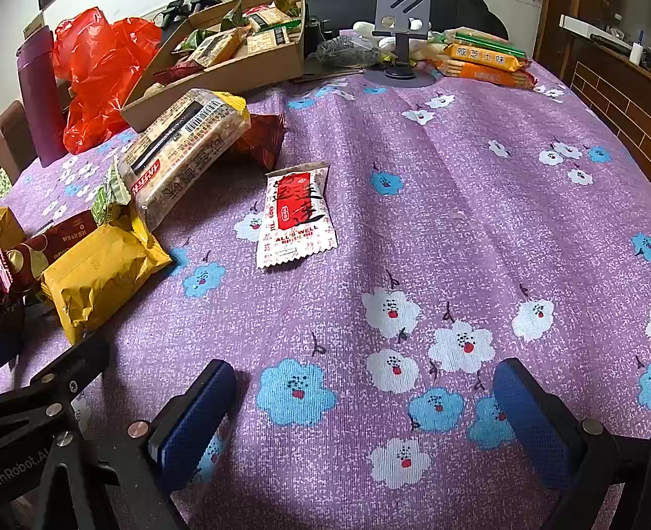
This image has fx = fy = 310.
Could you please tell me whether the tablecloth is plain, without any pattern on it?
No, the tablecloth has a pattern of flowers on it.

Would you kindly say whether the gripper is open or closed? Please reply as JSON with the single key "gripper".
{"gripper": "open"}

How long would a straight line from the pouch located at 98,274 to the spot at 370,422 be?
About 142 mm

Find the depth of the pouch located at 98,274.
About 125 mm

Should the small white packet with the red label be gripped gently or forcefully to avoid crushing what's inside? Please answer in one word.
Gently

